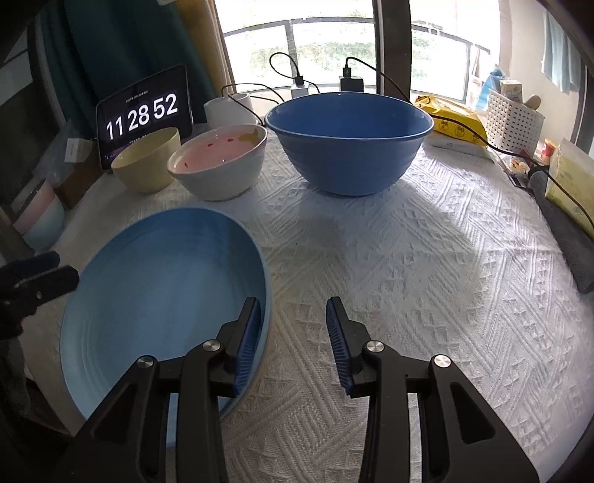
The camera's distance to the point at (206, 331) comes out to 14.3 cm.
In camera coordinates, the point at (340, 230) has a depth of 19.9 cm.
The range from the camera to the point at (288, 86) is 157.0 cm.
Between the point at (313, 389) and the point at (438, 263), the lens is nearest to the point at (313, 389).
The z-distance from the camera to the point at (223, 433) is 10.0 cm.
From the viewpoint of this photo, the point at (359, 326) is 9.1 cm away.
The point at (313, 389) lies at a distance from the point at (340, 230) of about 13.2 cm.
